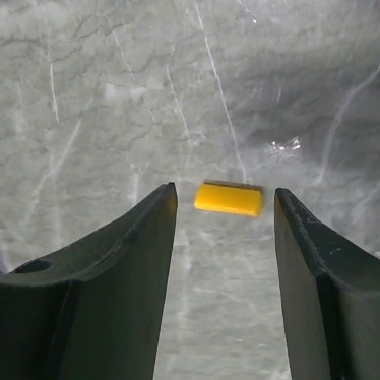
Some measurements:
Give me the range from the camera to the table @ (375, 25). In mm, please.
147 millimetres.
Where along the depth axis is the yellow cap @ (229, 199), counting from the camera, in mm?
186 millimetres.
Please estimate the real-world length of the yellow cap @ (229, 199), taking its longest visible dimension. In mm, please.
33 millimetres.
